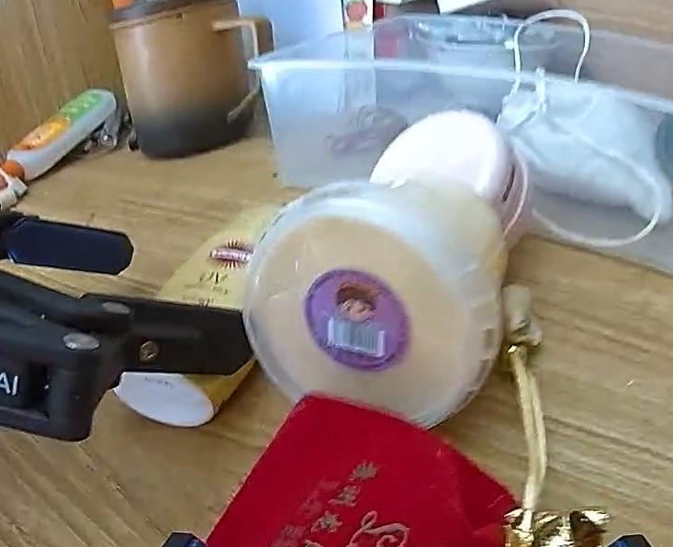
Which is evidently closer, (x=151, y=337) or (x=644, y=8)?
(x=151, y=337)

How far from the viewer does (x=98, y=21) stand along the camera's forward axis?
0.468m

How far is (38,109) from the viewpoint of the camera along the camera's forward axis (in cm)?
44.4

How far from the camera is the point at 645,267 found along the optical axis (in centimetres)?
21.6

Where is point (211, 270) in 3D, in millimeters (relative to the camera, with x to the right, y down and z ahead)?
(-44, -2, 196)

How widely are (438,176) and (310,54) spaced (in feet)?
0.496

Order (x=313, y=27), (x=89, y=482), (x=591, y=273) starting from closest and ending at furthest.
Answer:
1. (x=89, y=482)
2. (x=591, y=273)
3. (x=313, y=27)

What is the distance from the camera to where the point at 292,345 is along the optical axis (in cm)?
15.2

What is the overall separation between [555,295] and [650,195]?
2.23 inches

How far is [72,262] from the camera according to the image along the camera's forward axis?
0.219 metres

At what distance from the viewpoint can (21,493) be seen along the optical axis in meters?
0.154

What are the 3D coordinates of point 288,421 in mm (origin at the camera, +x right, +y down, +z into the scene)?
(-12, 37, 139)

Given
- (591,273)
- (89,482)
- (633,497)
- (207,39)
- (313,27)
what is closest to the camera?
(633,497)

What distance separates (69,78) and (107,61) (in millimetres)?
44

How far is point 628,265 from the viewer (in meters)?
0.220

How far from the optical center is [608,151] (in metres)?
0.199

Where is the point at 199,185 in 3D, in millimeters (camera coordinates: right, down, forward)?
(-83, -55, 338)

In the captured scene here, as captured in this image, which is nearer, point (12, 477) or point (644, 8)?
point (12, 477)

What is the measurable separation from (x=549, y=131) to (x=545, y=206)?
0.036 m

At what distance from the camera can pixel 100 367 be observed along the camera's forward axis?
0.327 feet

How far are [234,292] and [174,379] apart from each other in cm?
3.7

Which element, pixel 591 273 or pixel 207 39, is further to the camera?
pixel 207 39

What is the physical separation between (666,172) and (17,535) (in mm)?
255
